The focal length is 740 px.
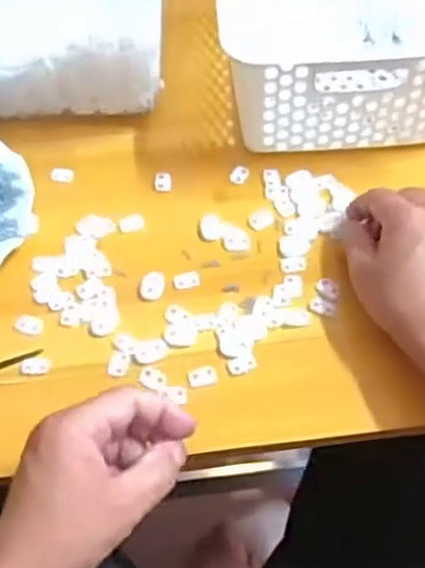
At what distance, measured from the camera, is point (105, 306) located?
1.795 ft

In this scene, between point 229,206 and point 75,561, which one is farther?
point 229,206

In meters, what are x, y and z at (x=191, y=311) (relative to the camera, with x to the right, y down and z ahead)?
(-0.015, 0.020, 0.542)

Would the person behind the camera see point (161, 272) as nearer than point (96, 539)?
No

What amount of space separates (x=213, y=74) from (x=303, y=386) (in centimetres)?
32.2

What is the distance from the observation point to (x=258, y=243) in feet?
1.886

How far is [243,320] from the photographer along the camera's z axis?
53.5cm

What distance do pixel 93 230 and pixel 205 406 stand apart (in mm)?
174

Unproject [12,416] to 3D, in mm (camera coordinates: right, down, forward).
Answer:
(-133, 89, 502)

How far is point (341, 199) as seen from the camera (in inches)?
23.33

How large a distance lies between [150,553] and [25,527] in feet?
1.621

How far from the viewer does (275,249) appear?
0.571 metres

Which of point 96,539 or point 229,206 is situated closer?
point 96,539

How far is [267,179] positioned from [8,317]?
23.3 centimetres

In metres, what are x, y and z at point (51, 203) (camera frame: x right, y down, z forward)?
(-0.130, -0.065, 0.605)

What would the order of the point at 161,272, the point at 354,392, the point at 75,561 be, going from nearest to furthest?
the point at 75,561, the point at 354,392, the point at 161,272

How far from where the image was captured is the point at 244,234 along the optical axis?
0.581m

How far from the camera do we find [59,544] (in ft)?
1.224

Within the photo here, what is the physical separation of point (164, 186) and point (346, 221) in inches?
5.95

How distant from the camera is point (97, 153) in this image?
0.637m

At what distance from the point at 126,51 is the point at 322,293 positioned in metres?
0.246

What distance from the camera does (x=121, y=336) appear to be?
1.744ft

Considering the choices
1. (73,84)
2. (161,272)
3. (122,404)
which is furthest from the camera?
(73,84)
